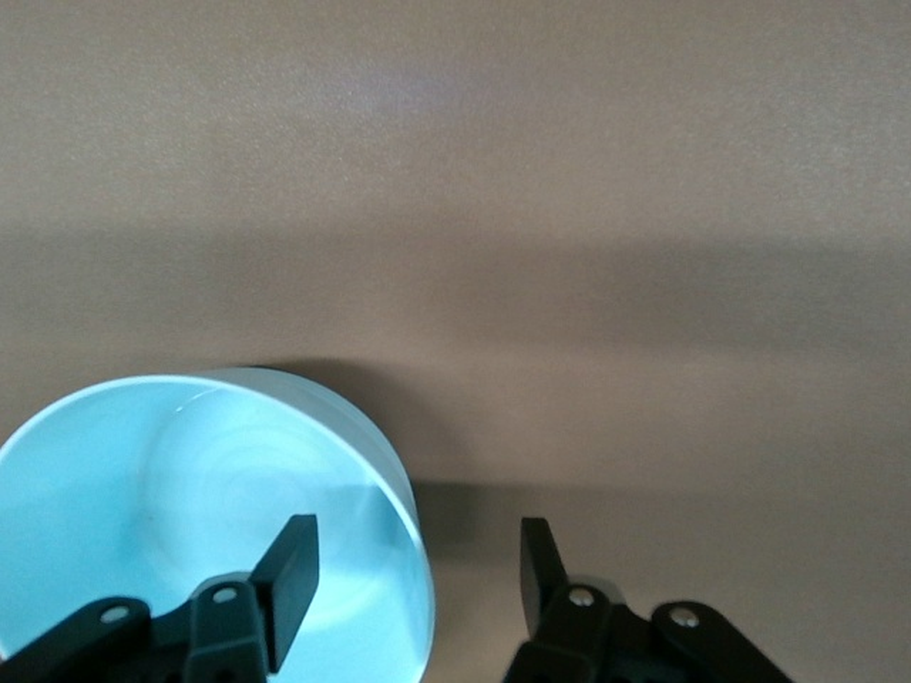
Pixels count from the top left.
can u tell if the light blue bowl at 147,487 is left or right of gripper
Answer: From what I can see, left.
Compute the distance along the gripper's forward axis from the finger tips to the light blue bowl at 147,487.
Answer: 13 millimeters forward.
